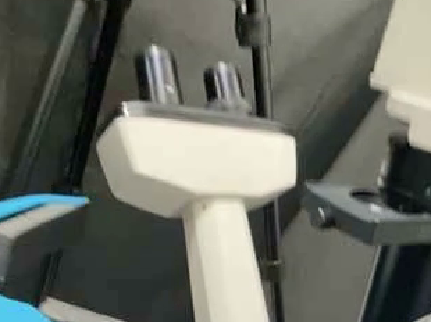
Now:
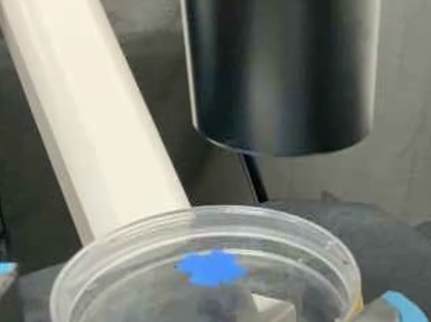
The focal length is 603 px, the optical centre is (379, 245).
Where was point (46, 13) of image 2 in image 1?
[223, 240]
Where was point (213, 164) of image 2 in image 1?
hidden
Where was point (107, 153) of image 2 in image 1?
out of view
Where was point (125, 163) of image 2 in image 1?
out of view
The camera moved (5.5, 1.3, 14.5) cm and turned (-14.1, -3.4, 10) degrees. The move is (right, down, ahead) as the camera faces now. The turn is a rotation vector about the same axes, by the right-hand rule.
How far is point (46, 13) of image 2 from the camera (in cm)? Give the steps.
Match in image 1: (223, 240)
Lens distortion: too large to triangulate
Estimated depth ≈ 27.0 cm
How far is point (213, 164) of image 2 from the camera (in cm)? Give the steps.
Match in image 1: hidden, so can't triangulate
Estimated depth ≈ 101.8 cm
